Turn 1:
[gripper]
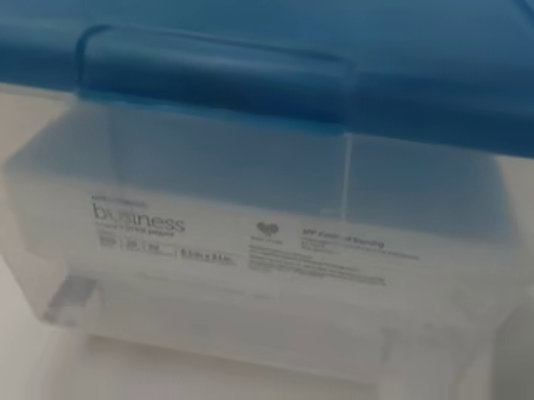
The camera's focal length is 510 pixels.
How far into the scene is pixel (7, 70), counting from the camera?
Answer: 165 mm
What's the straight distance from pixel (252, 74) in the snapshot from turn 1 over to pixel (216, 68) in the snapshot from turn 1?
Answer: 11 mm
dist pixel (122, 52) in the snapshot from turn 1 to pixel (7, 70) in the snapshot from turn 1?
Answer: 40 mm
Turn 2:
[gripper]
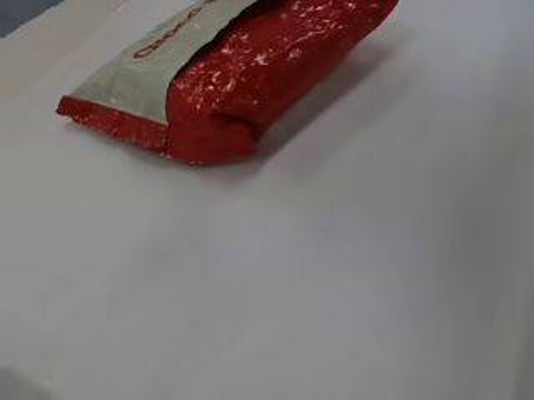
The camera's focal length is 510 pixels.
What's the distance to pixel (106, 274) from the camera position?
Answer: 163 mm
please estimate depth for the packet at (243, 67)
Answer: 183 mm
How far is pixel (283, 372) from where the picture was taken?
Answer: 132 mm
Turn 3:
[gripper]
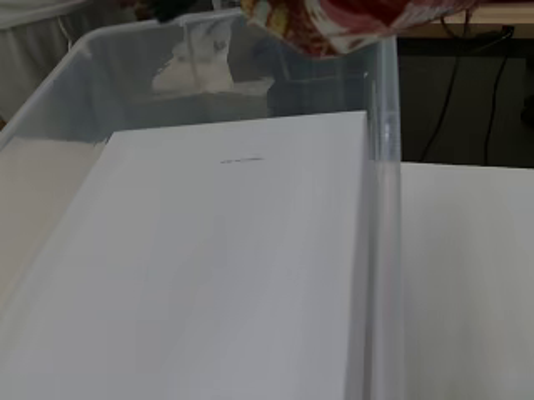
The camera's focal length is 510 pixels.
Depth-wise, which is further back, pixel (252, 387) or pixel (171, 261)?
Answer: pixel (171, 261)
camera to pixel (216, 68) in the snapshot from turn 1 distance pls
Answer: 154 mm
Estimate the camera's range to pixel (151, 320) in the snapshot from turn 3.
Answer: 291 mm
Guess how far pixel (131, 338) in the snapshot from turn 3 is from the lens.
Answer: 285 mm
